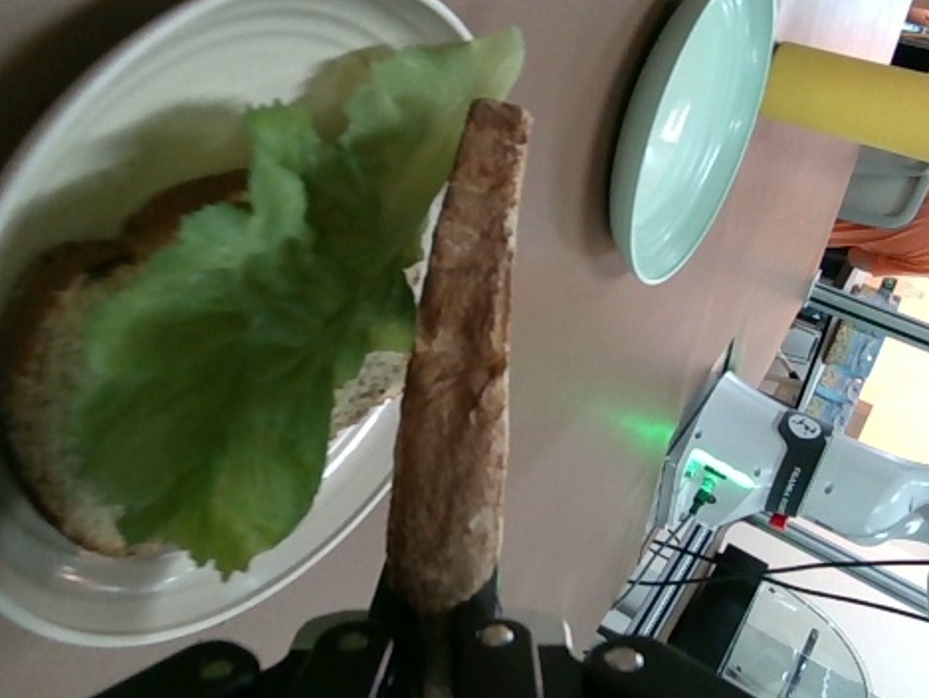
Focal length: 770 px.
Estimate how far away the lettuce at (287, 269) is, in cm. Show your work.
True span: about 14.1 cm
Edge pixels: (124, 534), (426, 47)
Apparent span = sqrt((426 - 124)^2 + (534 - 47)^2) = 573 px
Depth = focal length * true span / apparent span = 770 * 14.1 / 573 = 18.9 cm
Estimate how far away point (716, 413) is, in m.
0.920
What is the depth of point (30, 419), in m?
0.171
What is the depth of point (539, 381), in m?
0.473
